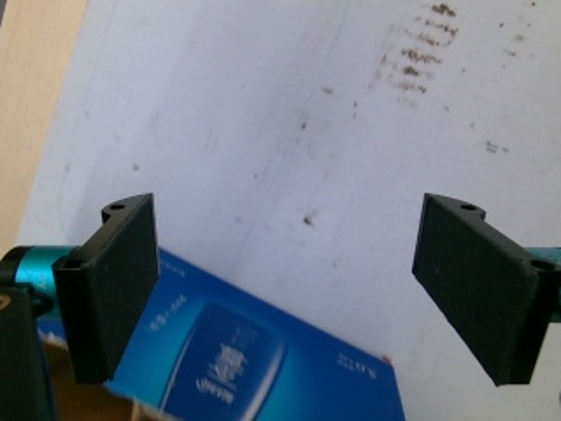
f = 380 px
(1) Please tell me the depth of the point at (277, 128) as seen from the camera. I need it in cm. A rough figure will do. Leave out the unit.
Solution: 32
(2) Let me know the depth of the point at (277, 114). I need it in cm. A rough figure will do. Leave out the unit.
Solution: 32
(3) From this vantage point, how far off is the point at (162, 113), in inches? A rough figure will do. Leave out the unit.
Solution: 13
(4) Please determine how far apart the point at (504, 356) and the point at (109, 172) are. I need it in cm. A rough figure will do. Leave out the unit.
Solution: 33
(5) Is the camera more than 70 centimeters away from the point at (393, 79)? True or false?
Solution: False.
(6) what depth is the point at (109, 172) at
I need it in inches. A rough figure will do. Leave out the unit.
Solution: 13
